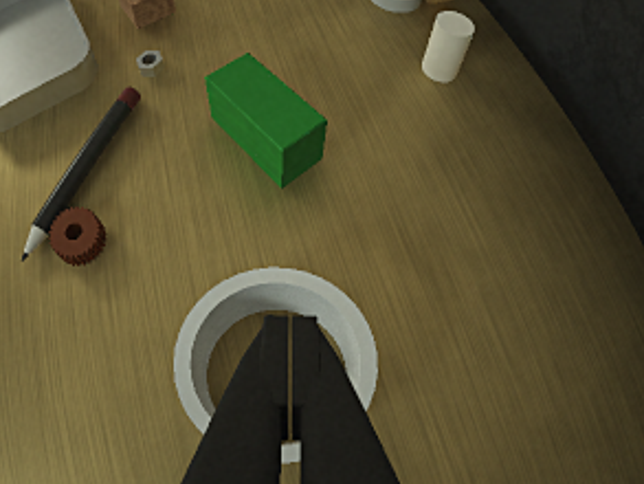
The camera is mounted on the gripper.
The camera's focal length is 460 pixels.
For the gear near <71, 229> versus the nut near <150, 60>, closer to the camera is the gear.
In this image, the depth of the marker near <80, 168> is roughly 27.2 centimeters.
The segment joining the cylinder near <447, 45> and the block near <267, 119> has a length of 15.2 centimeters.
The z-distance from the camera to the block near <267, 119> is 26.2 centimeters.
The cylinder near <447, 45> appears at a camera distance of 30.9 centimeters.
The distance from the camera to point <530, 201> is 30.4 centimeters.
